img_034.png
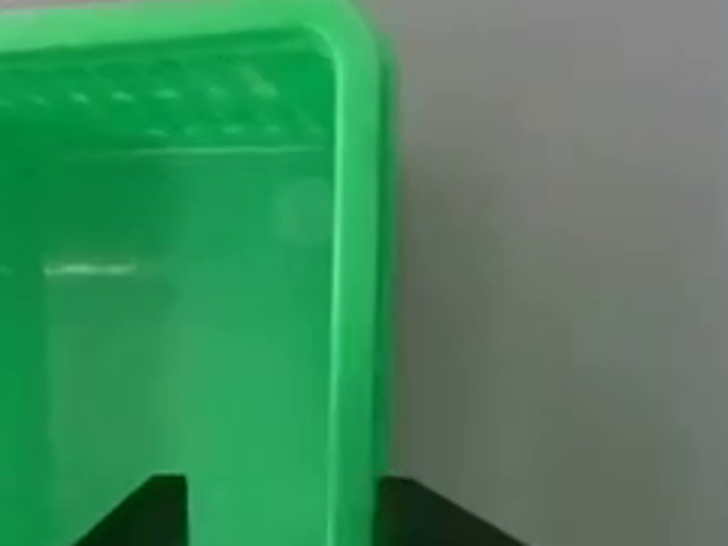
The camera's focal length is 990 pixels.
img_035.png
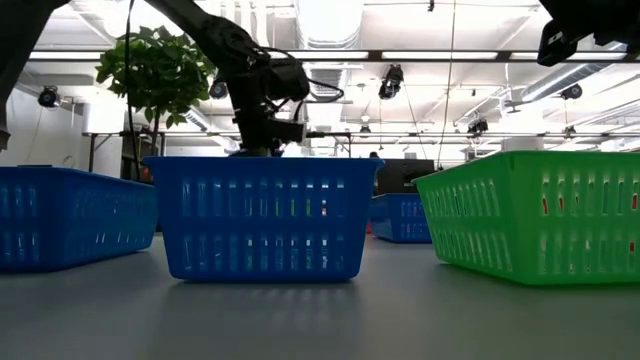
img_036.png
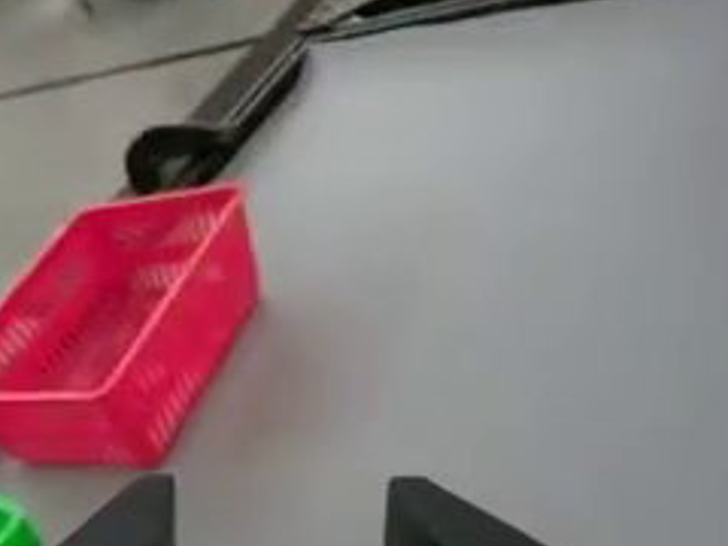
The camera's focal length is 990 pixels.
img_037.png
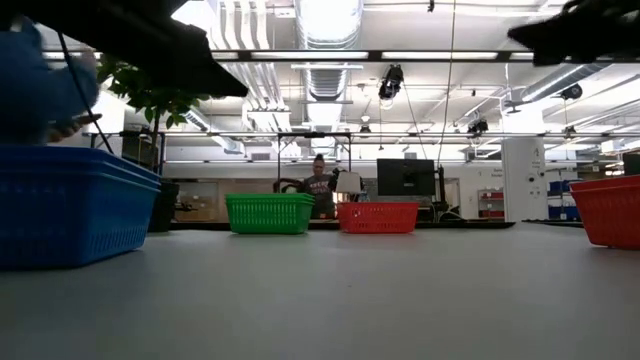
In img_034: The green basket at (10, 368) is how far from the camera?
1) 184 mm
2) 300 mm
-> 1)
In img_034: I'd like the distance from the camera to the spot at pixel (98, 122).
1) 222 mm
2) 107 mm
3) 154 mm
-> 3)
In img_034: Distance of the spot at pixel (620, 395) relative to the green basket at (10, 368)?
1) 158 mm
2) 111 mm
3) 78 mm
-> 2)
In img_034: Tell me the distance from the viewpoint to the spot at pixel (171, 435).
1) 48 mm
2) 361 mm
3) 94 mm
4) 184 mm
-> 4)
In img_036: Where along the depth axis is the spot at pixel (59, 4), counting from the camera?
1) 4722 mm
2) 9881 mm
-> 1)
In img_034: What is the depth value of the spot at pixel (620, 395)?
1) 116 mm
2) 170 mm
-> 2)
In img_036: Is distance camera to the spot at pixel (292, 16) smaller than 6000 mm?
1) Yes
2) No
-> 1)
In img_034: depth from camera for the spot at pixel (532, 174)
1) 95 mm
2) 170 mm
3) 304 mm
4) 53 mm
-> 2)
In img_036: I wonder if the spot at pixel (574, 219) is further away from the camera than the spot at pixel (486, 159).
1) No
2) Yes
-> 1)
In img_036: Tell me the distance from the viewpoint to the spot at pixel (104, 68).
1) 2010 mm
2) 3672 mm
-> 2)
